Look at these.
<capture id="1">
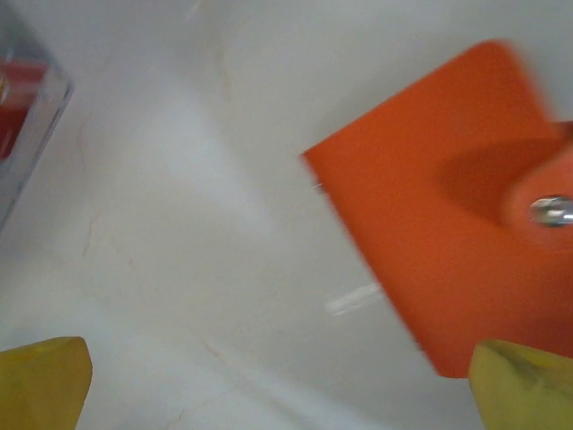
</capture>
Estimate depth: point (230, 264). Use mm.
196 mm.

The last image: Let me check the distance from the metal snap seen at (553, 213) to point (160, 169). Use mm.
162 mm.

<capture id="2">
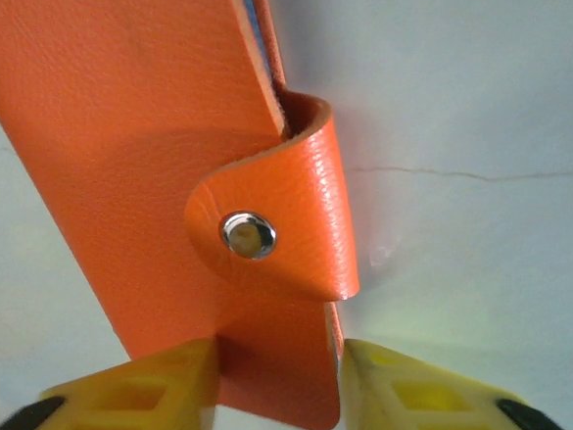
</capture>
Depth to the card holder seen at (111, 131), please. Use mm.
69 mm.

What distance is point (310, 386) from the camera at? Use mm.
87 mm.

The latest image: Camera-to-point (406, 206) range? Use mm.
74 mm.

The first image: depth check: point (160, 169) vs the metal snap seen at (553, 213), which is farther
Point (160, 169).

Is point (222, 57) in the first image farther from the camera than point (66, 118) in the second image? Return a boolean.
True

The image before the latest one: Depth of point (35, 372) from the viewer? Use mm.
74 mm.

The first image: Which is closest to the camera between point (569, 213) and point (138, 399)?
Point (569, 213).

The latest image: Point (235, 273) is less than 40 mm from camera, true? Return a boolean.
False

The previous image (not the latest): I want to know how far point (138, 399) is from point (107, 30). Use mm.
267 mm.

